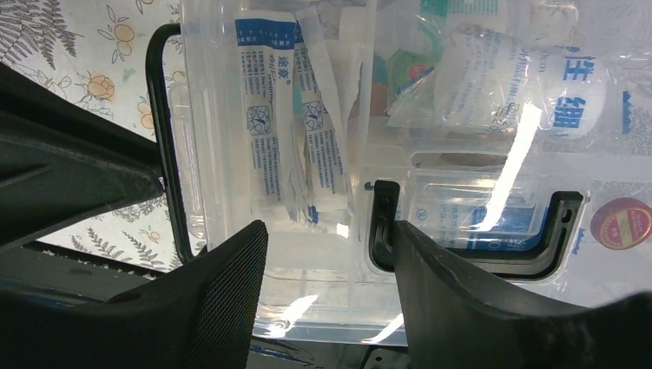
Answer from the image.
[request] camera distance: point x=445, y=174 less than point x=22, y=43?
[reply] yes
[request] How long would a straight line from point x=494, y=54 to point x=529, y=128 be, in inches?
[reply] 1.2 inches
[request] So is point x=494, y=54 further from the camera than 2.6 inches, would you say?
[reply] yes
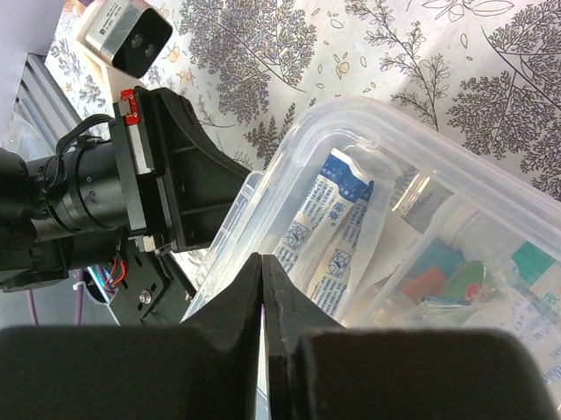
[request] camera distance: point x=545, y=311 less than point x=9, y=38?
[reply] yes
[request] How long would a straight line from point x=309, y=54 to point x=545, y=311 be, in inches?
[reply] 8.7 inches
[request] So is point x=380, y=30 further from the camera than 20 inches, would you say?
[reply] no
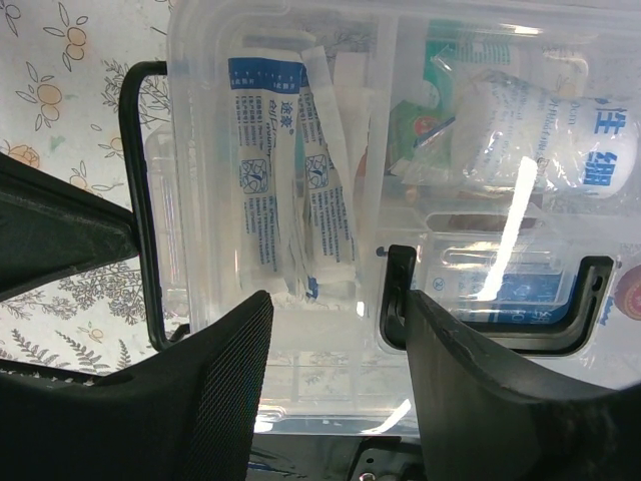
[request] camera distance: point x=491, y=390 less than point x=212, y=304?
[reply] yes
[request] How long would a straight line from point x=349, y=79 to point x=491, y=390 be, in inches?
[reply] 3.8 inches
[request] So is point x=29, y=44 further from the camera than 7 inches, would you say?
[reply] yes
